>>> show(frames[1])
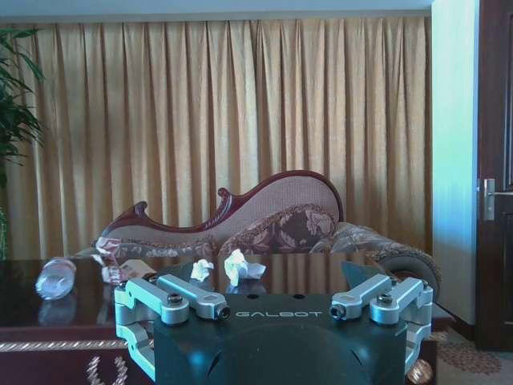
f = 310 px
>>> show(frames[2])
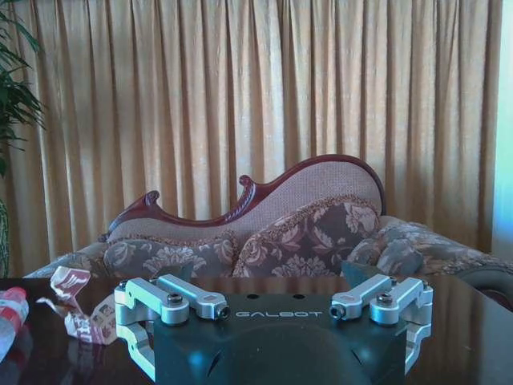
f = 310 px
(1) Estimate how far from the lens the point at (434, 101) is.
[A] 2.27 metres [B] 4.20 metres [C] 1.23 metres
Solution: [A] 2.27 metres
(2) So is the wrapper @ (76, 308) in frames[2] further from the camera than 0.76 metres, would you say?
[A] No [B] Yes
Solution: [A] No
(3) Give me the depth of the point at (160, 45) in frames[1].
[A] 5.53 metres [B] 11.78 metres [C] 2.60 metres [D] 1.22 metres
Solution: [C] 2.60 metres
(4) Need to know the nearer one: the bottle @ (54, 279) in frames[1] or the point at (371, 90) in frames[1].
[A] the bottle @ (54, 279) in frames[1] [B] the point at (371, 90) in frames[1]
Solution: [A] the bottle @ (54, 279) in frames[1]
